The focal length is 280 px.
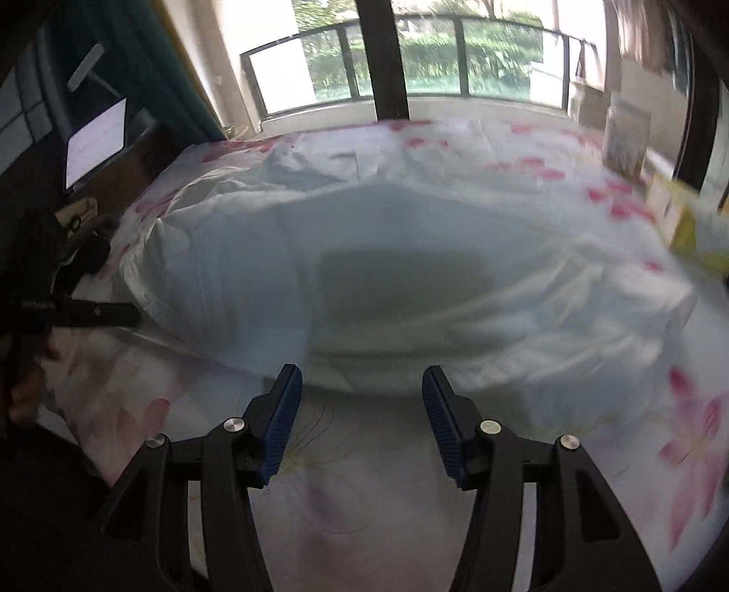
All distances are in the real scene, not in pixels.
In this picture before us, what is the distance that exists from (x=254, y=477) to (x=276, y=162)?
0.232 metres

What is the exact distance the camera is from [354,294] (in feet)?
0.469

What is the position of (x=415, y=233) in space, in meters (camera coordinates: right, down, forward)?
(0.028, -0.035, 0.142)

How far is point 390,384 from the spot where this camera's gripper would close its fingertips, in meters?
0.017

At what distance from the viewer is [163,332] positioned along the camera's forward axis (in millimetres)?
196

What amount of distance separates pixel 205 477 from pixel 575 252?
0.745 ft

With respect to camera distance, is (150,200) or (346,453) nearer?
(346,453)

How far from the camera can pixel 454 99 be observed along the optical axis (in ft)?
4.634

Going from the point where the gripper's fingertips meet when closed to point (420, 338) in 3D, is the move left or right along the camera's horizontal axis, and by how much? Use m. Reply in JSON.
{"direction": "right", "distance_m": 0.028}

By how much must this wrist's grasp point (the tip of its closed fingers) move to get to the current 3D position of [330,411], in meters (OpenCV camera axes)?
(-0.018, 0.021, 0.008)

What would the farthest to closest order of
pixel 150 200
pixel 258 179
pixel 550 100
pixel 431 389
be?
pixel 550 100 → pixel 150 200 → pixel 258 179 → pixel 431 389

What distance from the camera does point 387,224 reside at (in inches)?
5.59

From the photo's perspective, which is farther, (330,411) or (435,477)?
(330,411)

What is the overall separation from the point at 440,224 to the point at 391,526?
152 millimetres

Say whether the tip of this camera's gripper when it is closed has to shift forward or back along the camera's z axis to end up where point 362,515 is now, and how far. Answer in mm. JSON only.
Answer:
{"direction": "back", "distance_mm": 29}

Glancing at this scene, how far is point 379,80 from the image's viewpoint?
42.0 centimetres

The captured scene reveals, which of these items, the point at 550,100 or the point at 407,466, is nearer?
the point at 407,466

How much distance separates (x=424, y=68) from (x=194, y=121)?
166.9cm

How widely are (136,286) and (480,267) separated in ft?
0.976

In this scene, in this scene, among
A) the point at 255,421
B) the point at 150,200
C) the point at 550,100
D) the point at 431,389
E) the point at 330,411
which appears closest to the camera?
the point at 255,421

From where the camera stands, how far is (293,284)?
147mm

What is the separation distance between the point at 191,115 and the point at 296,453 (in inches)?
26.45

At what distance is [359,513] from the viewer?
3.97 inches

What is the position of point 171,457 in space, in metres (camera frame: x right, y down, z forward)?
(-0.059, 0.048, 0.061)

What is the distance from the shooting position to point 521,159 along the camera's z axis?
27.3 centimetres

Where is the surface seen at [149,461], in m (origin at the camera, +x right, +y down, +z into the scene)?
(-0.062, 0.046, 0.054)

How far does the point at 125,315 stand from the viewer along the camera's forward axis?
0.173 meters
